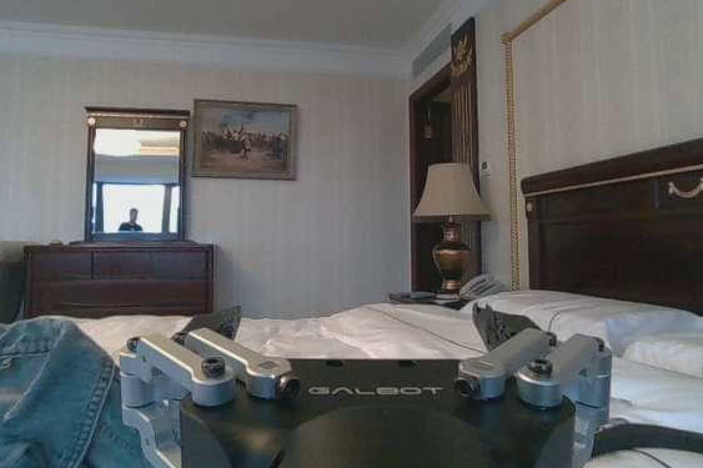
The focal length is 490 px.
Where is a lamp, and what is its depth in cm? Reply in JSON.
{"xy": [450, 195], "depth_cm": 263.9}
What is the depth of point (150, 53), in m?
3.764
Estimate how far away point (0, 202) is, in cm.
347.7
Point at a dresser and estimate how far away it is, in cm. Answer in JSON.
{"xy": [89, 278], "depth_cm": 311.4}
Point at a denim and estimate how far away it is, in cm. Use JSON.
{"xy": [34, 431], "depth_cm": 39.5}
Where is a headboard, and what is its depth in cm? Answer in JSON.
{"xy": [631, 226], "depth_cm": 171.4}
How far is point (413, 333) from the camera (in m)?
1.187
